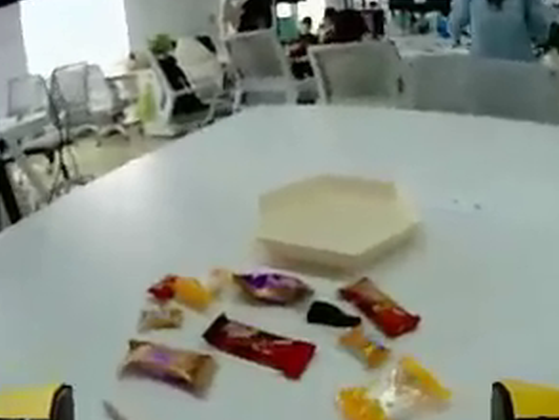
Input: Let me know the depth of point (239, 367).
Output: 0.319 meters
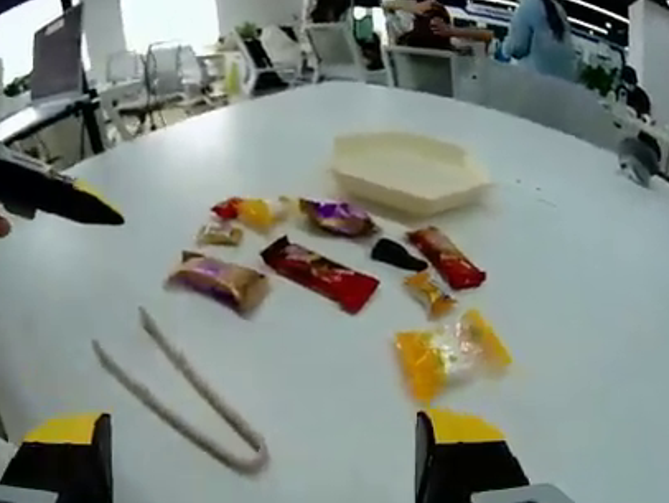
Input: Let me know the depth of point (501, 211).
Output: 0.390 meters
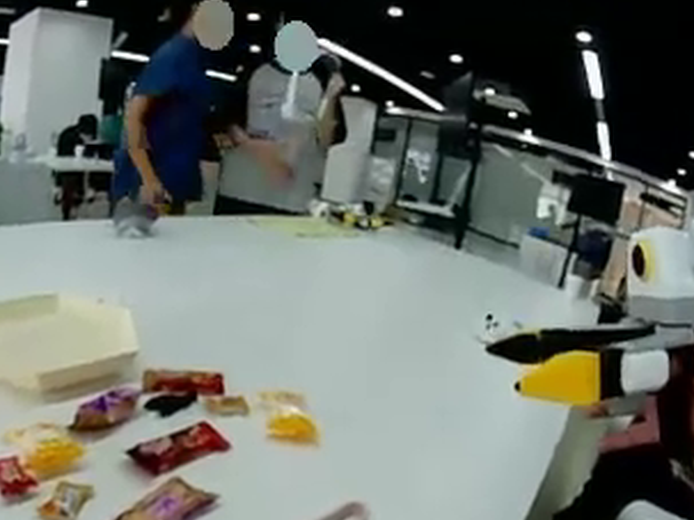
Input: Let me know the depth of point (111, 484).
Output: 0.293 meters
